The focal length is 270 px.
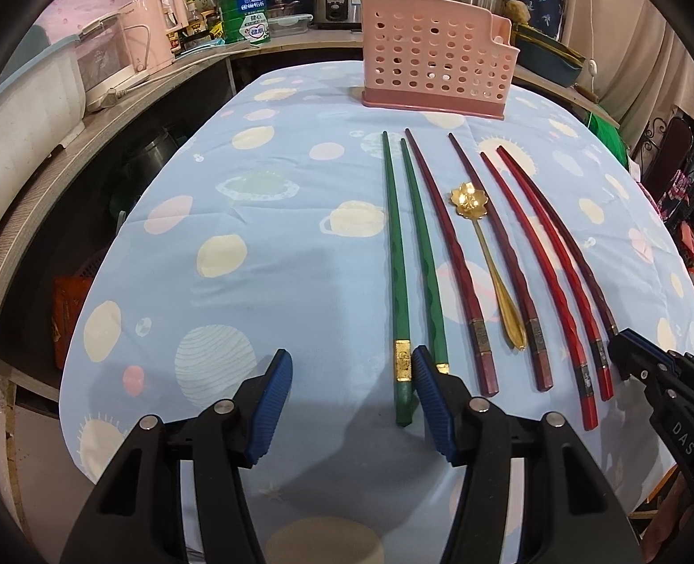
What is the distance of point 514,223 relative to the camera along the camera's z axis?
16.8 cm

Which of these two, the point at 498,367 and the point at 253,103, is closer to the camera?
the point at 498,367

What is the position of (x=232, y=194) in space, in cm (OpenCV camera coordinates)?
(-9.0, -6.8, 19.2)

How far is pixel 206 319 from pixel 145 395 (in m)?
0.060

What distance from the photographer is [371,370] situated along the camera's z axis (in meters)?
0.122

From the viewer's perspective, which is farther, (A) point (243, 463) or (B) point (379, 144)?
(B) point (379, 144)

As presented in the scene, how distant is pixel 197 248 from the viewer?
0.164m

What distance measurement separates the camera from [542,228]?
6.54 inches

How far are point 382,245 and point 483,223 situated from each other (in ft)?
0.249

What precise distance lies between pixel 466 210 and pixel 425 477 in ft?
0.536

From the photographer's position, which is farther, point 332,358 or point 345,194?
point 345,194

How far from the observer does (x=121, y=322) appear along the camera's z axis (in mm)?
136

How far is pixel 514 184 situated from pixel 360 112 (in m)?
0.178

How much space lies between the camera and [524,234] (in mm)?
162

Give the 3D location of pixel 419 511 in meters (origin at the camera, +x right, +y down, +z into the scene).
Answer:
(0.031, 0.100, 0.084)

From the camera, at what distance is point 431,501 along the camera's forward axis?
8.6 cm

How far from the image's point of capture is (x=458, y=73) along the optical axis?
0.725ft

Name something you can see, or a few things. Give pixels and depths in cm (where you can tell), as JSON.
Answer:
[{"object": "counter", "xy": [128, 109]}, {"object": "gold flower spoon", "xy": [488, 260], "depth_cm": 15.2}, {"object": "pink perforated basket", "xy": [434, 64], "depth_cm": 21.9}, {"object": "blue planet-print tablecloth", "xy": [283, 269], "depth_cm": 15.3}]
